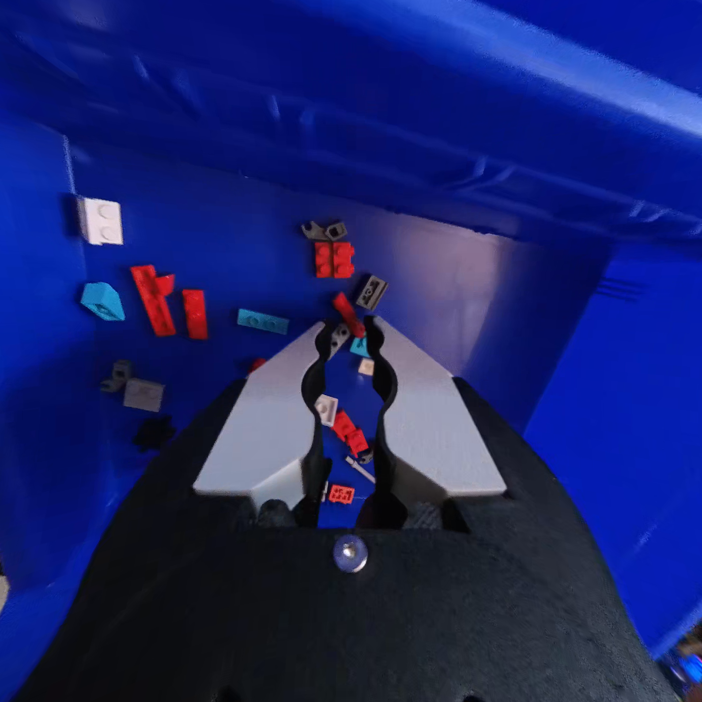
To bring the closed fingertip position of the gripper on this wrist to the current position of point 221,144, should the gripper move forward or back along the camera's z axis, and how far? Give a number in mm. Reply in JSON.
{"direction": "back", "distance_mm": 65}

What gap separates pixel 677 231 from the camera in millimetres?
91

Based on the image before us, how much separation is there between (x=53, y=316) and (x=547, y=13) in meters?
0.22

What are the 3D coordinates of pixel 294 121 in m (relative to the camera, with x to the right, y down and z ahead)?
(-0.012, -0.050, 0.064)

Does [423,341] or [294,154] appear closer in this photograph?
[294,154]

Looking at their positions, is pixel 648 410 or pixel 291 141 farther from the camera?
pixel 648 410

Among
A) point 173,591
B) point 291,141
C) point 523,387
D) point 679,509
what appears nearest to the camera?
point 173,591

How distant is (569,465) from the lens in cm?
17.6

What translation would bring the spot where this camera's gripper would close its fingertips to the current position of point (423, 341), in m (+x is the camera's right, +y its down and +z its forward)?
(0.043, 0.009, 0.015)

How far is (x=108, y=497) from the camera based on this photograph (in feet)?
0.55

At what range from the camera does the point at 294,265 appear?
140mm

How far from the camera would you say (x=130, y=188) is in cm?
11.9

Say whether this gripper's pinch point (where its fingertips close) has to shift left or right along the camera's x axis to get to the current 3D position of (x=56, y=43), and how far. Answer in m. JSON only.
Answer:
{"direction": "left", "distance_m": 0.049}

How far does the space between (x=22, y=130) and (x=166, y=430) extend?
132 millimetres

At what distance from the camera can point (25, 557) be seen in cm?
12.4

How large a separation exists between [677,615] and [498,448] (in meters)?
0.15

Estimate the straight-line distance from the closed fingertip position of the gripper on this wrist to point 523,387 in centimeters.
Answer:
12.6

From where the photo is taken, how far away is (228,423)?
0.08 meters

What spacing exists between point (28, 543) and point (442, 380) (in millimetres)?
180

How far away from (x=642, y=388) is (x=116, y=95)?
227mm

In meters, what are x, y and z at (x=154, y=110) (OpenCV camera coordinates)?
(-0.048, -0.059, 0.072)

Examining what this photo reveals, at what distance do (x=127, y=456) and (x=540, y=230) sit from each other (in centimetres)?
23.6

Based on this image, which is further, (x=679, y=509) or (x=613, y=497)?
(x=613, y=497)

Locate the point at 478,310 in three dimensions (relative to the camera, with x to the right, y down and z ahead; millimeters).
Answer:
(71, -23, 164)

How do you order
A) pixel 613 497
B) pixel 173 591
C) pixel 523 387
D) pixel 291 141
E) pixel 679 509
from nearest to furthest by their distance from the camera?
pixel 173 591 → pixel 291 141 → pixel 679 509 → pixel 613 497 → pixel 523 387

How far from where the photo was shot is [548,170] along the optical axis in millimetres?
66

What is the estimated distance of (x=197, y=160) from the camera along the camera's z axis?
112mm
